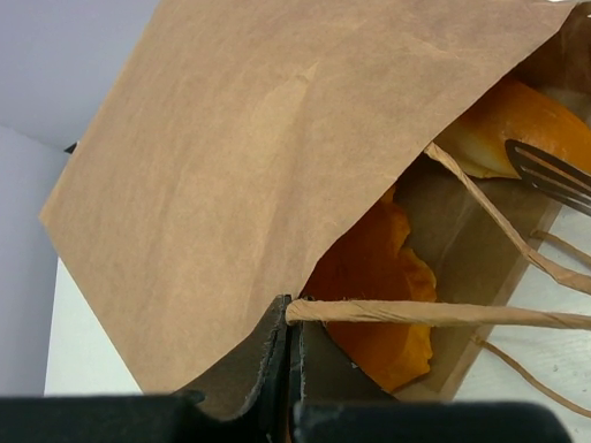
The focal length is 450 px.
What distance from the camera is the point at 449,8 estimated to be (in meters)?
0.194

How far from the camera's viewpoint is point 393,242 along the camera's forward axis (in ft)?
0.872

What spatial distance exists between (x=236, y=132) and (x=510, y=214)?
16.9cm

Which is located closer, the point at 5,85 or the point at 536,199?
the point at 536,199

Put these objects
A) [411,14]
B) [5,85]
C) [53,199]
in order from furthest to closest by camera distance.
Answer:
[5,85]
[53,199]
[411,14]

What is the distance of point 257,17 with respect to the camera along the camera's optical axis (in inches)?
10.59

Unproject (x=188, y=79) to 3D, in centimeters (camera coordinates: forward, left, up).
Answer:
(29.2, 6.8, 9.0)

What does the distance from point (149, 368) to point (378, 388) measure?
0.614ft

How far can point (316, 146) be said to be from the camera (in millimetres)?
194

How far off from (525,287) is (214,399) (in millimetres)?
231

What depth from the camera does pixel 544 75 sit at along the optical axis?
23.7 centimetres

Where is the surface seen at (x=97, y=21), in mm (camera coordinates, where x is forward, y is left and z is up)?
(500, 213, 216)

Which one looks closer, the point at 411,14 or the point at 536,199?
the point at 411,14

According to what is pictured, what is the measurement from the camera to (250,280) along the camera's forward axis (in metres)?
0.198

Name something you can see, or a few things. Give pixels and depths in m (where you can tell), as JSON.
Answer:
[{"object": "paper bag", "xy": [273, 145], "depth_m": 0.216}, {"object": "cord handle", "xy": [468, 315]}, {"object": "fake bread", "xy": [377, 283], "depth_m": 0.259}]

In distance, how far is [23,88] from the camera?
575 mm

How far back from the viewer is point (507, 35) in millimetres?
173

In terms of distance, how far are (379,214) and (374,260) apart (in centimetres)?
3.0
